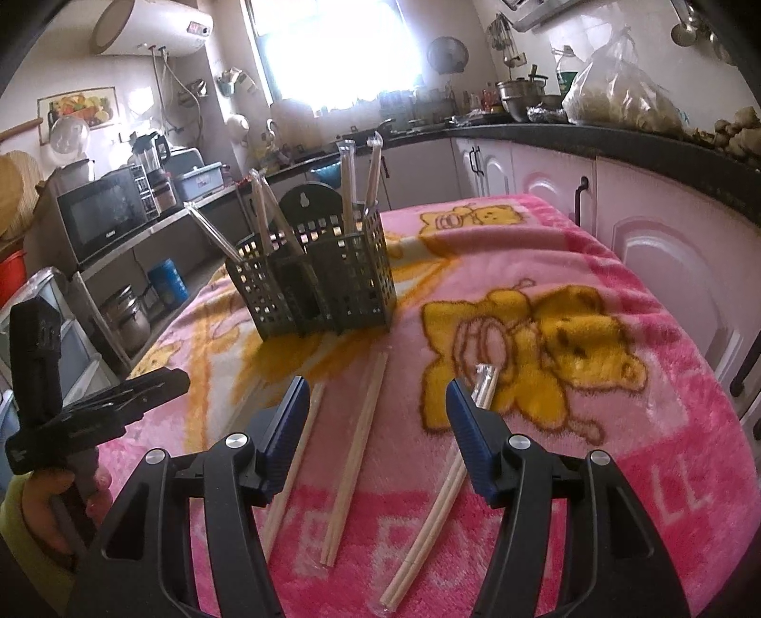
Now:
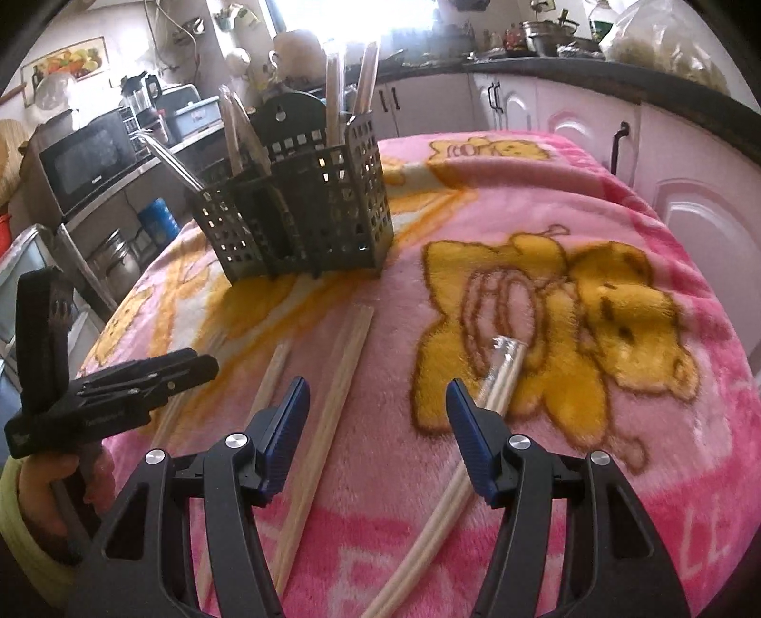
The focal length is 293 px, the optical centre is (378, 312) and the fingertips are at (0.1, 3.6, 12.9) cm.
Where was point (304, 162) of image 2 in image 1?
[331, 245]
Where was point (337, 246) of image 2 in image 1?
[355, 309]
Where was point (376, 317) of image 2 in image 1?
[390, 360]
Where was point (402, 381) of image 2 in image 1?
[413, 400]
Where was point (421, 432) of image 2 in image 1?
[430, 432]
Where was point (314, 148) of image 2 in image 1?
[333, 231]
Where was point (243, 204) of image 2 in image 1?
[278, 275]
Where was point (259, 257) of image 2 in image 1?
[290, 318]
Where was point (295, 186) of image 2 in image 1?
[322, 262]
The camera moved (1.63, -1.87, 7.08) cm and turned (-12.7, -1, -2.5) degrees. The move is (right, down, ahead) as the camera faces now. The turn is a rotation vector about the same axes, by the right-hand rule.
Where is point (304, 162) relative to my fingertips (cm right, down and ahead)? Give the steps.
Same point in image 1: (331, 245)
Lens distortion: too large to triangulate
Depth ≈ 18.0 cm
Right of the camera ≈ -5.1 cm
Down from the camera ≈ -10.4 cm
Offset = (right, down, depth) − fingertips = (-5.1, -10.4, 18.0) − (0.1, 3.6, 12.9) = (-5.2, -14.0, 5.1) cm
Would closing now pinch that exact spot? no
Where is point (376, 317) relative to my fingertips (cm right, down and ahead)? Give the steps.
Same point in image 1: (390, 360)
Lens distortion: small
With the camera's turn undone = (390, 360) rotated by (12.7, 1, 2.5) degrees = (394, 295)
Shift in y = 295 − 317 = -22 px
Pixels from centre = 295 − 312 = -17 px
Depth = (focal length × move down − pixels from centre × move ahead) ÷ shift = (293 × (-1.87) − (-17) × 7.08) ÷ (-22) = (-547.91 − (-120.36)) ÷ (-22) = -427.55 ÷ (-22) = 19.4 cm
Right of the camera = (x − centre x) × depth ÷ focal length = (376 − 378) × 19.4 ÷ 293 = -0.1 cm
Down from the camera = (y − centre y) × depth ÷ focal length = (317 − 312) × 19.4 ÷ 293 = 0.3 cm
Offset = (right, down, depth) − fingertips = (-0.1, 0.3, 19.4) − (0.1, 3.6, 12.9) = (-0.2, -3.3, 6.5) cm
Would closing now pinch that exact spot? no
